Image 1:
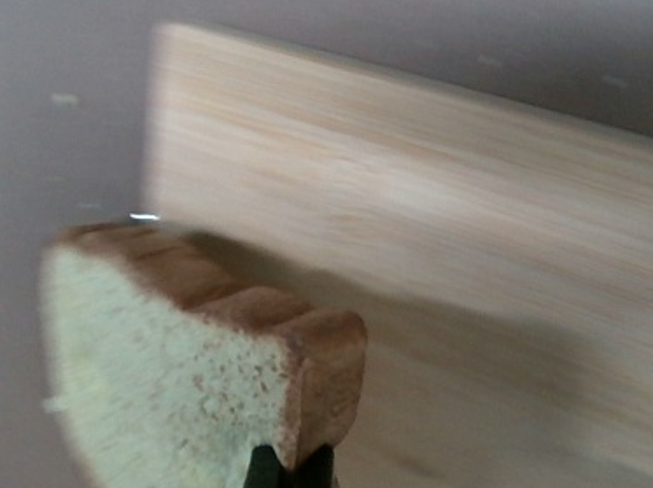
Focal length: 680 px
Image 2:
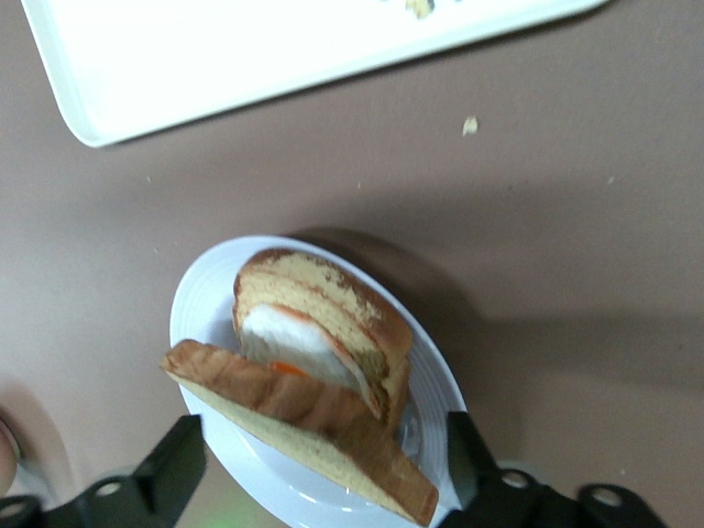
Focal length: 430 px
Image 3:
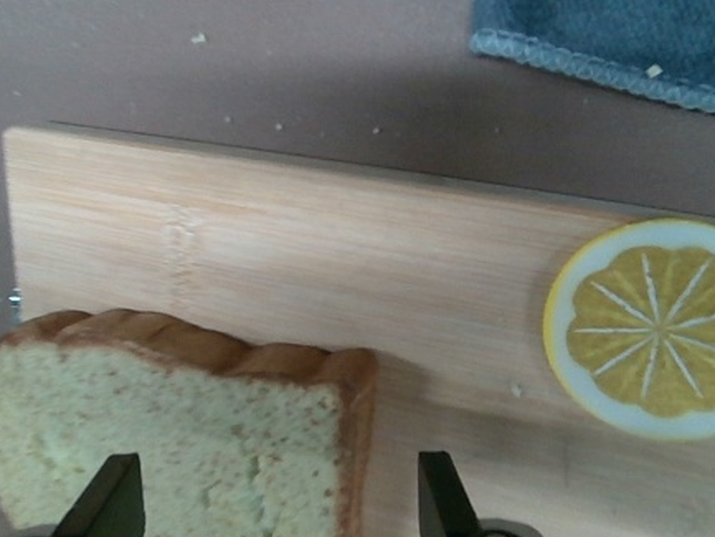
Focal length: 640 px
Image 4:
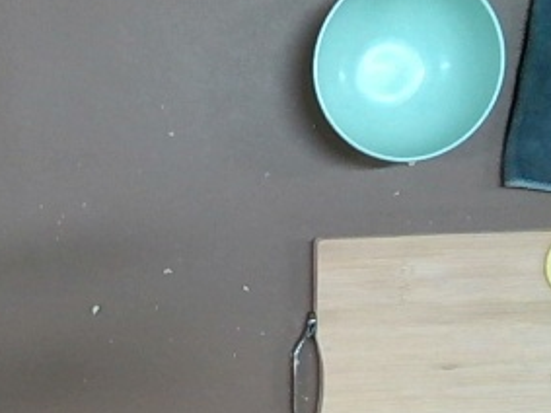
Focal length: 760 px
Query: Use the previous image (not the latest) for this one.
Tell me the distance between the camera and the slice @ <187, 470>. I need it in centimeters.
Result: 20.7
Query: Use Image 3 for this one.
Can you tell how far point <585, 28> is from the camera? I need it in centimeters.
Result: 15.6
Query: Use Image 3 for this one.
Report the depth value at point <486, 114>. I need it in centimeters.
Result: 17.4
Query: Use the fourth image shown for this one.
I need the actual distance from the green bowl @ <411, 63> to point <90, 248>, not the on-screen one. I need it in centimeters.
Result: 28.2
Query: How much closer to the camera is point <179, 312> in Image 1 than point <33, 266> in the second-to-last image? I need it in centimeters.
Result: 5.2
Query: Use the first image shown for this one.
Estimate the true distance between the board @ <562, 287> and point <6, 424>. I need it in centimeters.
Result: 27.7
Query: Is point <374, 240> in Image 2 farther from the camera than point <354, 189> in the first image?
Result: Yep
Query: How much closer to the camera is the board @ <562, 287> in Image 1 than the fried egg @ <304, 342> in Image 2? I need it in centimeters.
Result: 4.6
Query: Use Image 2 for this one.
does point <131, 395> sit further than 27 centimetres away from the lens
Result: Yep
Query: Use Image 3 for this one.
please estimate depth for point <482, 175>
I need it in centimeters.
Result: 18.0
